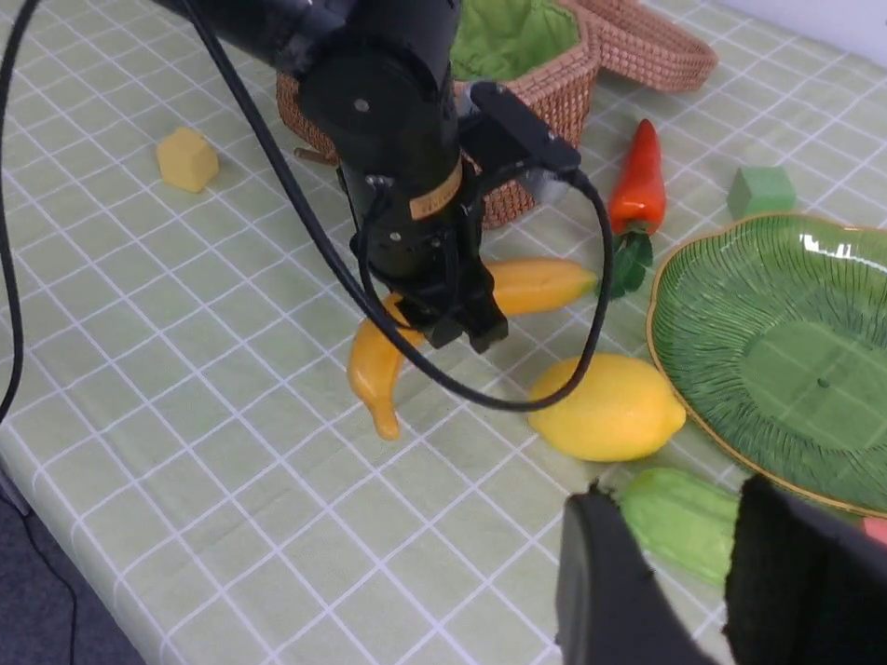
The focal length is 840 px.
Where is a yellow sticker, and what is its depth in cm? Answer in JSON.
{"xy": [433, 201], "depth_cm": 39.5}
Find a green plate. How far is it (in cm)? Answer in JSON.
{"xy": [785, 319], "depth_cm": 60.8}
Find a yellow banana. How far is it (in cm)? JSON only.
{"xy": [540, 285], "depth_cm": 52.7}
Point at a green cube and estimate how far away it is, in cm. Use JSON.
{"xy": [760, 189], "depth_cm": 65.1}
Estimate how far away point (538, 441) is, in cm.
55.0
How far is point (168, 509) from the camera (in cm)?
52.6
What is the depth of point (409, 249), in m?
0.425
